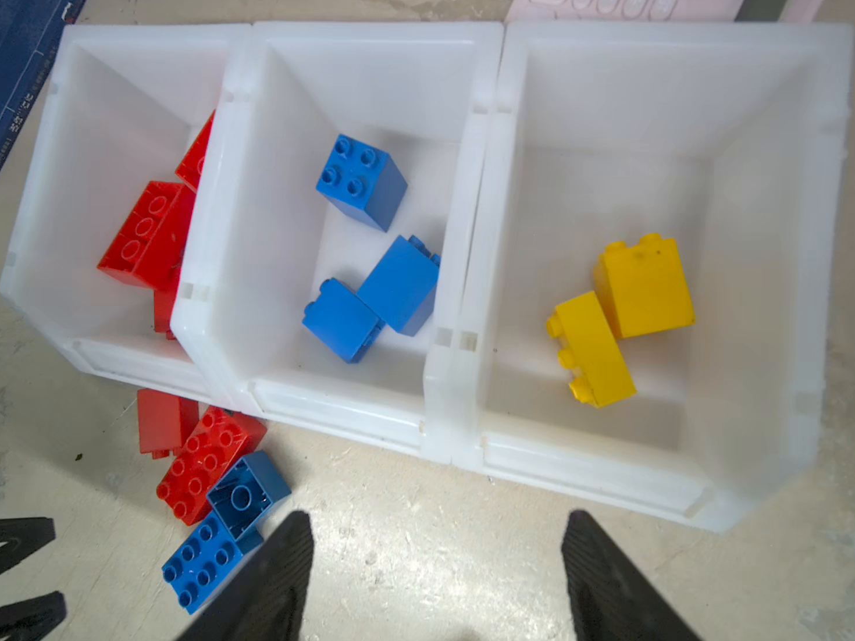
Q: Would choosing the oblong yellow plastic studded brick seen at <590, 355> be an error if the request was for whichever of the oblong yellow plastic studded brick seen at <590, 355> and the blue lego seen at <399, 287> is further right in the image?
A: No
Q: To come at the oblong yellow plastic studded brick seen at <590, 355> from its side facing the gripper, should you approach it from its right or left, in the camera's view?
A: Left
